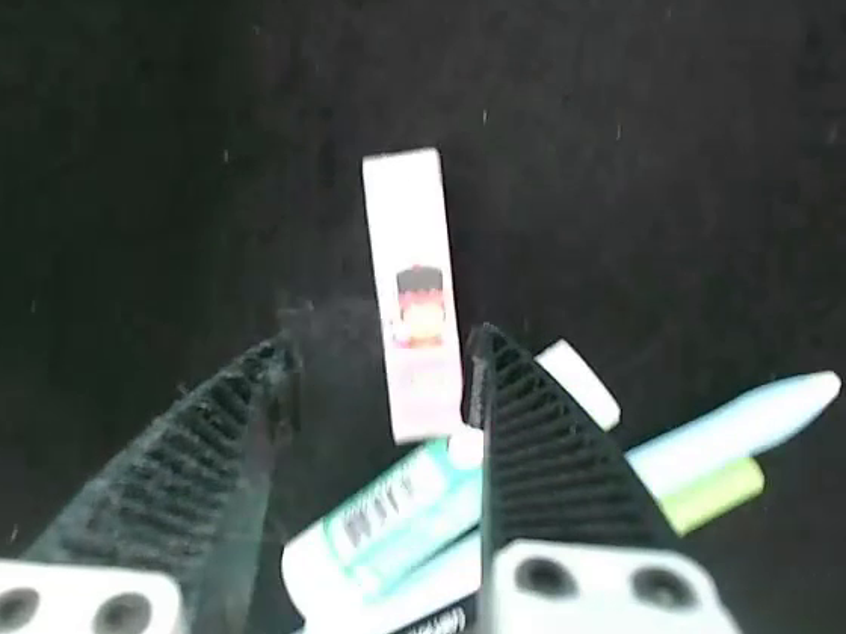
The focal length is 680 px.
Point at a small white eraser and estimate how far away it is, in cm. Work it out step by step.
Position in the image: (404, 181)
Edges: (399, 154), (431, 436)
Apparent span = sqrt((431 - 399)^2 + (436 - 154)^2) = 284 px
Real span: about 6.3 cm
Depth = focal length * real span / apparent span = 680 * 6.3 / 284 = 15.1 cm
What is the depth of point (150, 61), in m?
0.160
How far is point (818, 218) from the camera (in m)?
0.159
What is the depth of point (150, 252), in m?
0.165
